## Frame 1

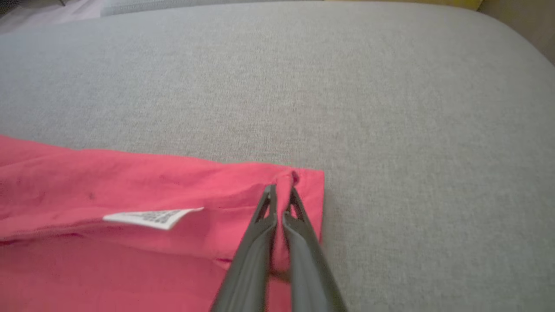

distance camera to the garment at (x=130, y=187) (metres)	0.147
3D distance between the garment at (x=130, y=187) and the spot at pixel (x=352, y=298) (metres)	0.161
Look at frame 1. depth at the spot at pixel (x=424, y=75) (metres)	0.209
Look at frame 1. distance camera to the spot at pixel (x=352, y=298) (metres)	0.123
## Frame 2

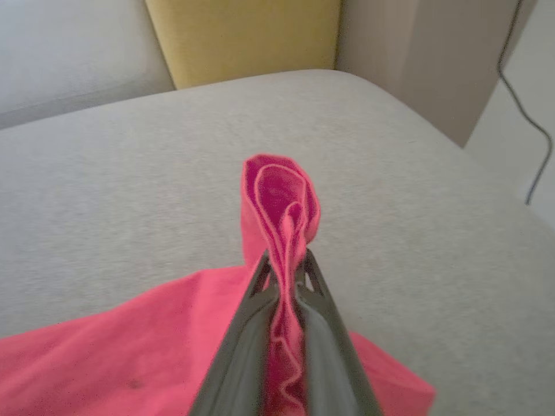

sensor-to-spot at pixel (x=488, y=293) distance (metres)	0.189
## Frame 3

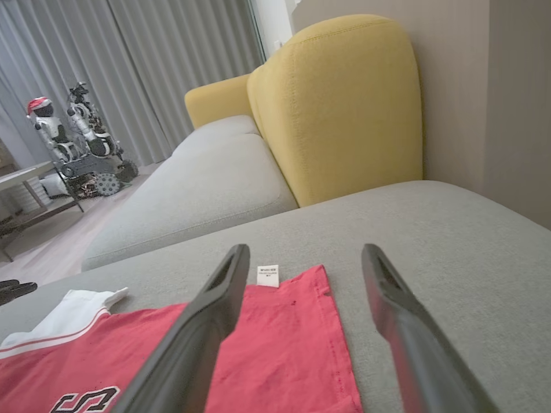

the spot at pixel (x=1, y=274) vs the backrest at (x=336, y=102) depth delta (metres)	1.130
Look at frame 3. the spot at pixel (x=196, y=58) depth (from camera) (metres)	3.406
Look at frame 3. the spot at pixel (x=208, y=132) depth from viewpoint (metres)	2.081
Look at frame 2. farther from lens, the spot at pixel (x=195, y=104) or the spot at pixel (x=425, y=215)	spot at pixel (x=195, y=104)
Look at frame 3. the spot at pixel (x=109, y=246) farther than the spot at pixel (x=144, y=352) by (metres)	0.446
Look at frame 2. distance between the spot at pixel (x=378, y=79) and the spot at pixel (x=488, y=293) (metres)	0.425
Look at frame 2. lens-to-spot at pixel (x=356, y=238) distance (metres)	0.219
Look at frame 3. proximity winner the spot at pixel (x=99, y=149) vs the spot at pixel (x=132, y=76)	spot at pixel (x=99, y=149)
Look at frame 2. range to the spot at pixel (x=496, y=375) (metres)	0.156
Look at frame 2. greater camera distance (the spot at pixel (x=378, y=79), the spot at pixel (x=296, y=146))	spot at pixel (x=378, y=79)
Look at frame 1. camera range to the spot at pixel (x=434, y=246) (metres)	0.134
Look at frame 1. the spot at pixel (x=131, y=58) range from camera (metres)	0.237
